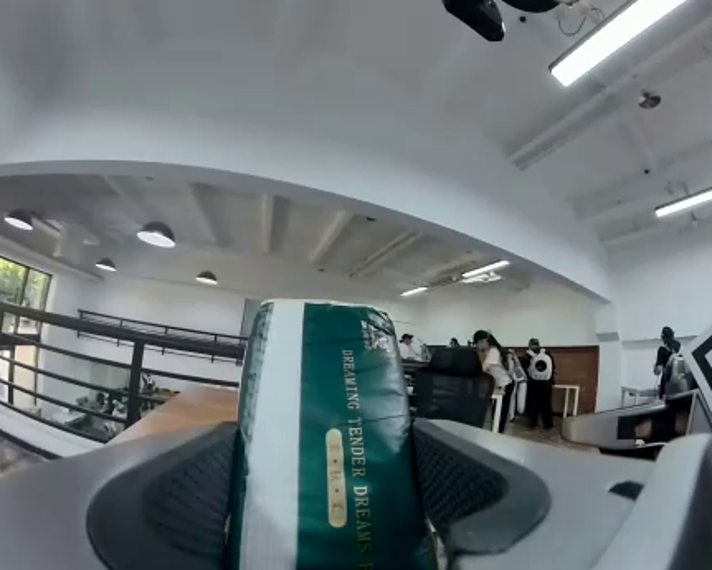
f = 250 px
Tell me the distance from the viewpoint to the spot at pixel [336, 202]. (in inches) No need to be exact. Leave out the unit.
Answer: 73
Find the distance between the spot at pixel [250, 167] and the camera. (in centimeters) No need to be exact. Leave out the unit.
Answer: 158
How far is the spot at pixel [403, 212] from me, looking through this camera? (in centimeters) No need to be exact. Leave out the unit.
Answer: 194
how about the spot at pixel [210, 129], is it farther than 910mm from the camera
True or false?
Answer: True
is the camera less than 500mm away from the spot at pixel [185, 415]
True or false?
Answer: False
